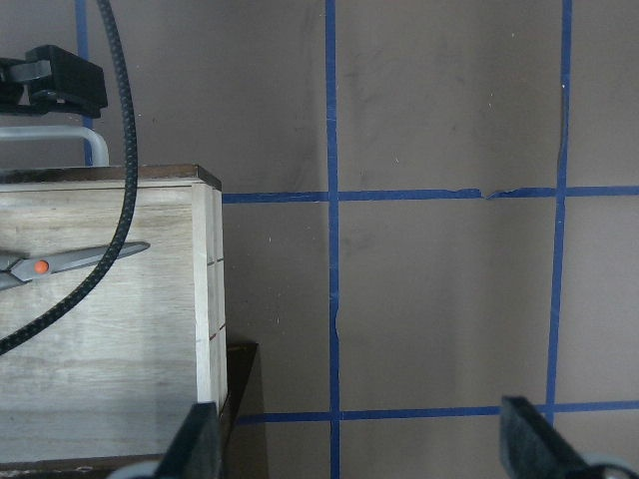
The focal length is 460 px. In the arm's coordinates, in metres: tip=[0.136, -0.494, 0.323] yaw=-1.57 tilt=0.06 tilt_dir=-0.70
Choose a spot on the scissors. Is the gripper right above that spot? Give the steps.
Scissors: at (18, 271)
Going straight down, the gripper lands at: (325, 277)
Offset right in the image ~ -0.239 m
Offset up in the image ~ 0.027 m
Image right, in the arm's axes = (cos(yaw), sin(yaw)) = (cos(-1.57), sin(-1.57)) = (0.001, -1.000)
Image up, in the arm's axes = (-sin(yaw), cos(yaw)) = (1.000, 0.001)
Move = offset right * image right + offset up * image up = -0.239 * (0.001, -1.000) + 0.027 * (1.000, 0.001) = (0.027, 0.239) m
New position = tip + move = (0.136, -0.494) + (0.027, 0.239) = (0.163, -0.255) m
Length of the move = sqrt(0.027**2 + 0.239**2) = 0.241 m
Lined up (within 0.02 m)? 0.241 >= 0.02, so no
